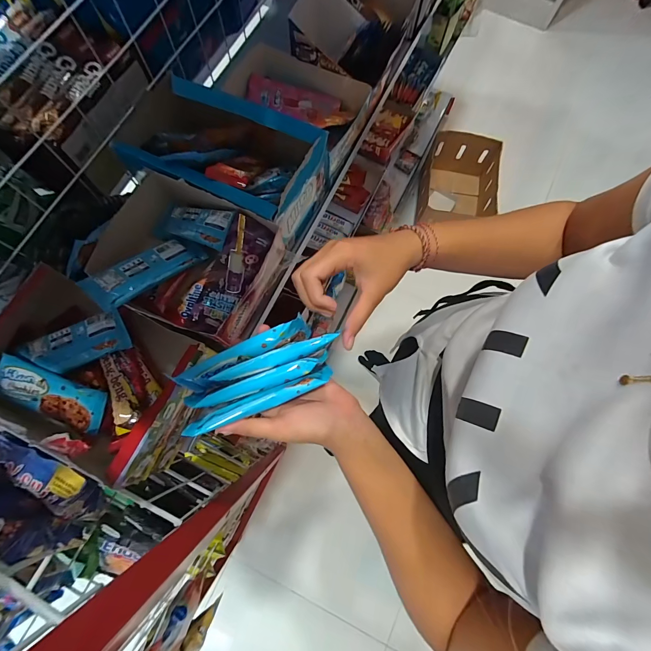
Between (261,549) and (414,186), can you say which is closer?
(261,549)

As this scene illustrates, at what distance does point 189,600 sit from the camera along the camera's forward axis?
32.0cm

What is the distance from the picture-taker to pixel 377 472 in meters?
0.29

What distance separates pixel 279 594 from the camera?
3.687ft

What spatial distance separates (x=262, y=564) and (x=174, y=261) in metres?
1.20

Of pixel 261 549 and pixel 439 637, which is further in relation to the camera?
pixel 261 549

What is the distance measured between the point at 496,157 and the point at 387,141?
802 millimetres

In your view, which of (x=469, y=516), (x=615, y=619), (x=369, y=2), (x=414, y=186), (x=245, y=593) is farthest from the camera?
(x=414, y=186)

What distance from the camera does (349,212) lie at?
0.96m

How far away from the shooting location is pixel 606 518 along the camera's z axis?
0.15 m

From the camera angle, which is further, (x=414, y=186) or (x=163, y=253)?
(x=414, y=186)

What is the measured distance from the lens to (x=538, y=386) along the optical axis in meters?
0.21

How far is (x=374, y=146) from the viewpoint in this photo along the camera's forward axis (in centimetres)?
92.3

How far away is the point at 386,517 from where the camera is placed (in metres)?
0.28

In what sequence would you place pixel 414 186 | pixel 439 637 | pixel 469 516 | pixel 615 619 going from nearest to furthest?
pixel 615 619
pixel 469 516
pixel 439 637
pixel 414 186

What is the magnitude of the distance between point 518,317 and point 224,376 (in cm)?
23.2

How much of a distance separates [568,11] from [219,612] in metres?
3.26

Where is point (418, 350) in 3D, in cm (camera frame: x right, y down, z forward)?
(11.5, 3.1, 40.2)

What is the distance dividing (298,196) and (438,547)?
0.39 metres

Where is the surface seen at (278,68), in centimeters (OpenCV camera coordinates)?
(-7.4, -40.0, 50.6)

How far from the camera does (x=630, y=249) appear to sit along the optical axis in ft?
0.68

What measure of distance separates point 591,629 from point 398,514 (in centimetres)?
15.1

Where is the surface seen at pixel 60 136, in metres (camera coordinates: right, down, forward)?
(-0.327, -0.234, 0.402)
